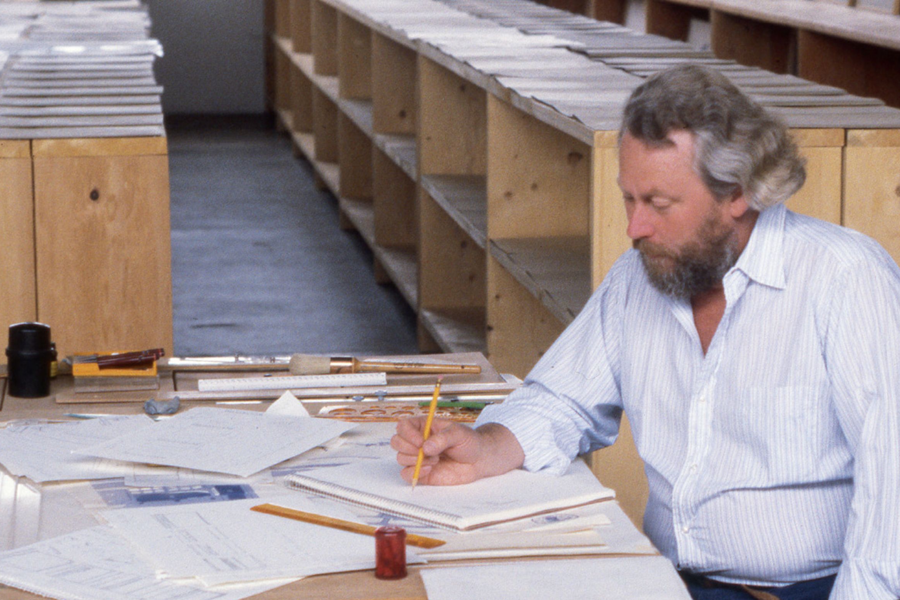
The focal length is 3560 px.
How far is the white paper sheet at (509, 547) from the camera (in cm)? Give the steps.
Opposite edges: (415, 549), (604, 541)
Physical size ≈ 23.0 cm
Size in pixels = √((604 − 415)² + (549 − 541)²) = 189 px
Distance = focal length × physical size ÷ size in pixels = 3560 × 23.0 ÷ 189 = 433.2 cm
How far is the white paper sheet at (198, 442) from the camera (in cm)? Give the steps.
Opposite edges: (77, 452), (351, 425)
Physical size ≈ 36.1 cm
Size in pixels = √((351 − 77)² + (452 − 425)²) = 275 px
Distance = focal length × physical size ÷ size in pixels = 3560 × 36.1 ÷ 275 = 467.3 cm
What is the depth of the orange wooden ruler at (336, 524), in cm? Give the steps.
Opposite edges: (256, 506), (439, 545)
Physical size ≈ 22.9 cm
Size in pixels = √((439 − 256)² + (545 − 506)²) = 187 px
Distance = focal length × physical size ÷ size in pixels = 3560 × 22.9 ÷ 187 = 436.0 cm
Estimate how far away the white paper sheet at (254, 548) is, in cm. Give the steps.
Opposite edges: (104, 515), (374, 566)
Physical size ≈ 33.0 cm
Size in pixels = √((374 − 104)² + (566 − 515)²) = 275 px
Distance = focal length × physical size ÷ size in pixels = 3560 × 33.0 ÷ 275 = 427.2 cm
